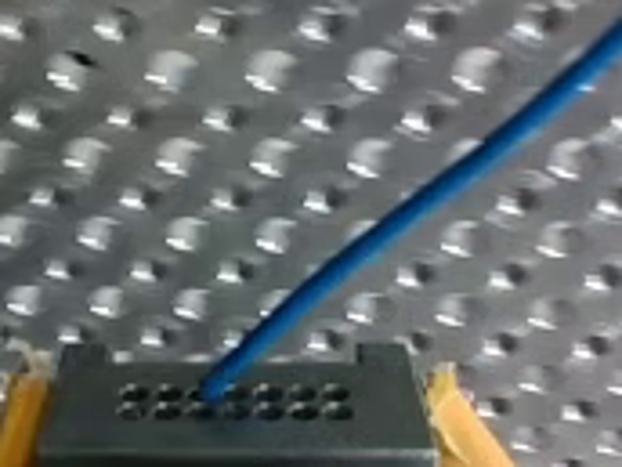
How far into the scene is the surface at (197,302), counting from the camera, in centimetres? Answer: 25.0 cm
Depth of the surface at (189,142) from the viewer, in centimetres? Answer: 22.5 cm
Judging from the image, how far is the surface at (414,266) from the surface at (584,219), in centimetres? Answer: 3.7 cm
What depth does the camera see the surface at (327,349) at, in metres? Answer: 0.258 m
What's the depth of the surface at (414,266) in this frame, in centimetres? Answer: 24.3 cm
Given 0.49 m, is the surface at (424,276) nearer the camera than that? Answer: Yes
